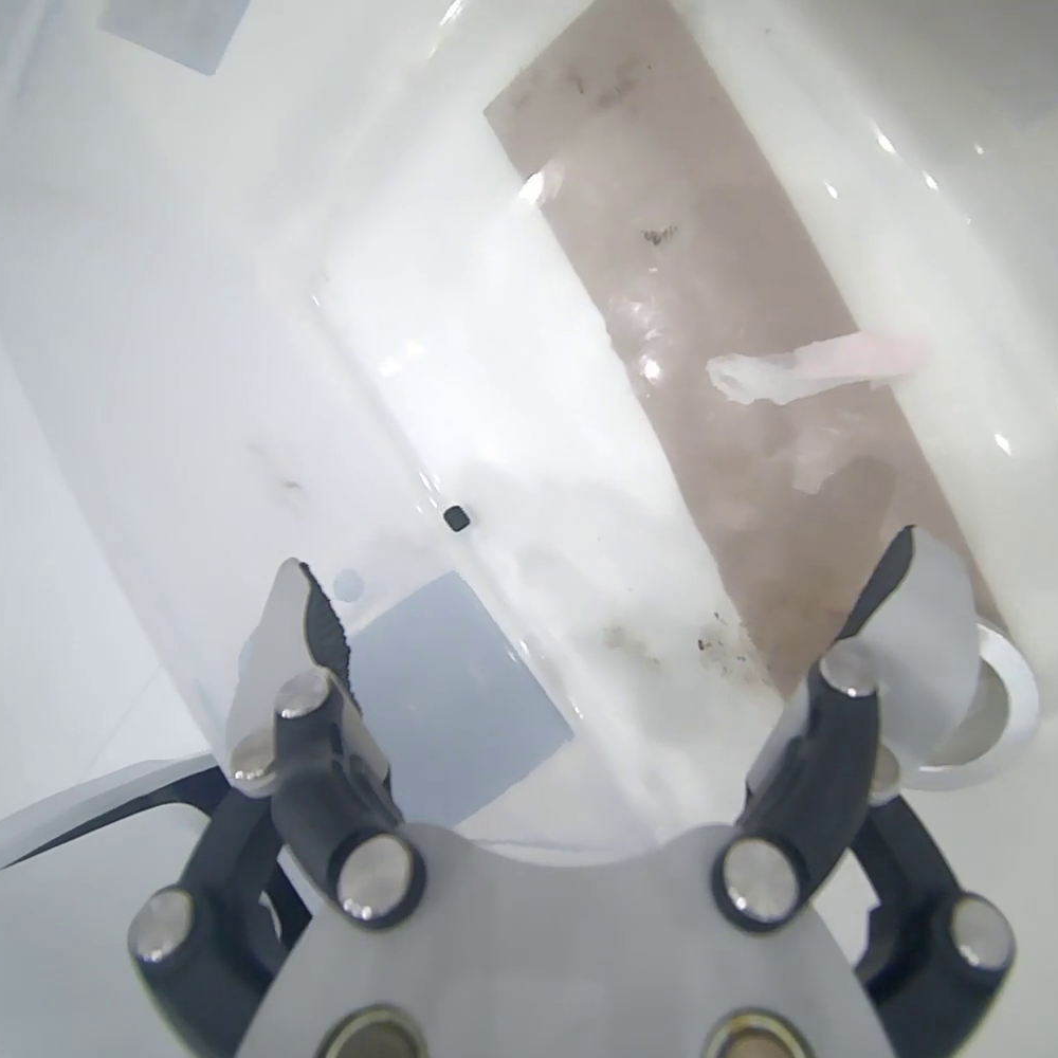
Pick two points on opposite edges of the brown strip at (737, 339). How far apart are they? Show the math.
Real span ≈ 5.9 cm
Opposite edges: (633, 391), (838, 289)
Span in the image = √((838 − 633)² + (391 − 289)²) = 229 px
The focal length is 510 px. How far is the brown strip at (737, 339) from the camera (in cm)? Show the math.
Distance = focal length × real span / span in the image = 510 × 5.9 / 229 = 13.1 cm
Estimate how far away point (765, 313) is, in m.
0.134
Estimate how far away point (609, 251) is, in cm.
14.6
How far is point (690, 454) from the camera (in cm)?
14.9
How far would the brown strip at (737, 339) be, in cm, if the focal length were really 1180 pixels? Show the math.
Distance = focal length × real span / span in the image = 1180 × 5.9 / 229 = 30.4 cm
